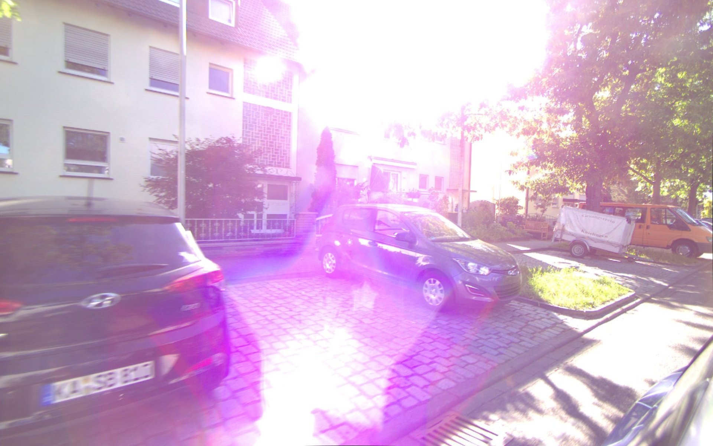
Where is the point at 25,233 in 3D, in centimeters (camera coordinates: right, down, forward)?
(-186, 8, 209)

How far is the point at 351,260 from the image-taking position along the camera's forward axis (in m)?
6.94

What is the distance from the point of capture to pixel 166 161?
28.2 feet

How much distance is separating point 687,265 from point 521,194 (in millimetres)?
17403

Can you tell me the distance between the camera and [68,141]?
34.6 ft

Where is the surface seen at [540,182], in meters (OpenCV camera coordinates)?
(8.02, -1.48, 15.62)

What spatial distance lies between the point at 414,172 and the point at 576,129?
760cm

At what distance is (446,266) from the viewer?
5356mm

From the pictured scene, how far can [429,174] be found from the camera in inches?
821

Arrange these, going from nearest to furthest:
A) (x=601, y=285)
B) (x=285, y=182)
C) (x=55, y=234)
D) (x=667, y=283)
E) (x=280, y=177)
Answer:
(x=55, y=234) < (x=601, y=285) < (x=667, y=283) < (x=280, y=177) < (x=285, y=182)

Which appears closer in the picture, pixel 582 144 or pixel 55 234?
pixel 55 234

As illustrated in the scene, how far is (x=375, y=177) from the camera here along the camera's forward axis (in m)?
17.5

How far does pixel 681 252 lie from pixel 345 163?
13156 mm

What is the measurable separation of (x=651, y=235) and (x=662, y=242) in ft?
1.33

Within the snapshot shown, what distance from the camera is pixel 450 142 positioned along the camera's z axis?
71.9ft

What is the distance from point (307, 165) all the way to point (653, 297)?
470 inches

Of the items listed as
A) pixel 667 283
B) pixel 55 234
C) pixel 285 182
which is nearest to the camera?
pixel 55 234

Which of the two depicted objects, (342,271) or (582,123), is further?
(582,123)

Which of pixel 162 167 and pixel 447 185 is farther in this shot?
pixel 447 185

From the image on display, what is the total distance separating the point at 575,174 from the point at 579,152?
3.31 ft

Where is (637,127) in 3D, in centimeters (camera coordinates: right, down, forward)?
(1029, -316, 1331)

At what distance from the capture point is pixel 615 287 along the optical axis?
6.94 meters

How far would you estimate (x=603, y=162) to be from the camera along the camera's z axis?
14.3 meters
